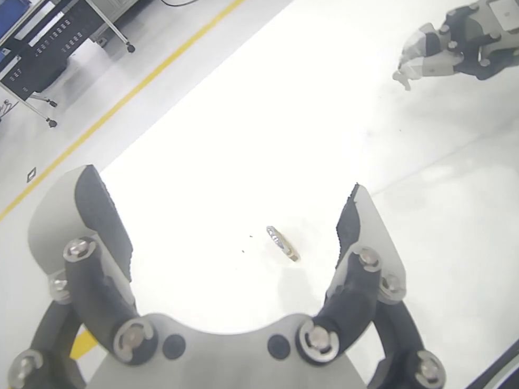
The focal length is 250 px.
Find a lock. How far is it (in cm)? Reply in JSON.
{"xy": [281, 244], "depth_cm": 32.5}
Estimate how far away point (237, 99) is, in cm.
47.9
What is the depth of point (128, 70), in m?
2.21
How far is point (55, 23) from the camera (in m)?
2.07
